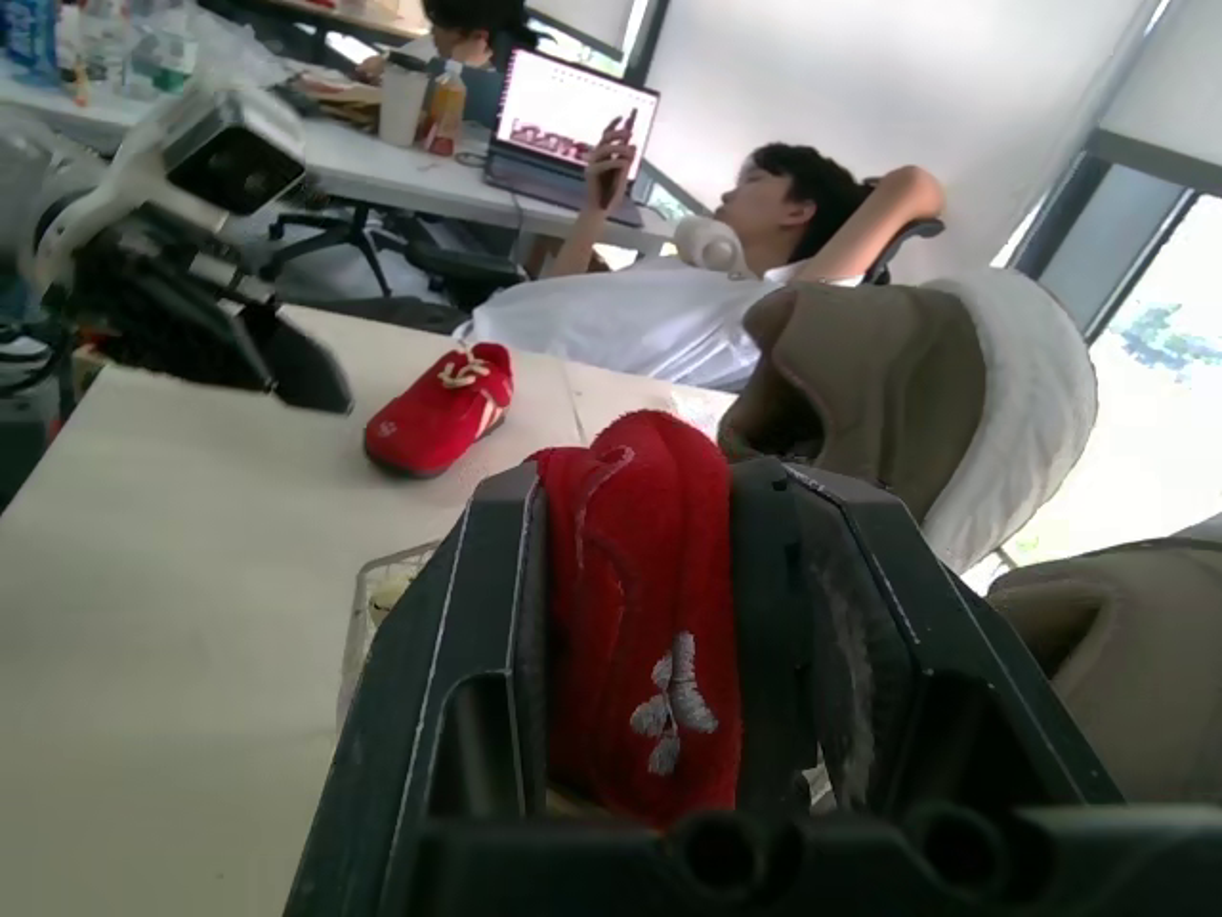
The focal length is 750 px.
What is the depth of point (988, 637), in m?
0.065
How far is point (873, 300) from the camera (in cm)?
25.8
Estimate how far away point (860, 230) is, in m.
1.121
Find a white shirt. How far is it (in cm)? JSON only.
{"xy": [663, 316], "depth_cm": 105.7}
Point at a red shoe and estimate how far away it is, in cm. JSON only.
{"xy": [455, 402], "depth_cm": 58.4}
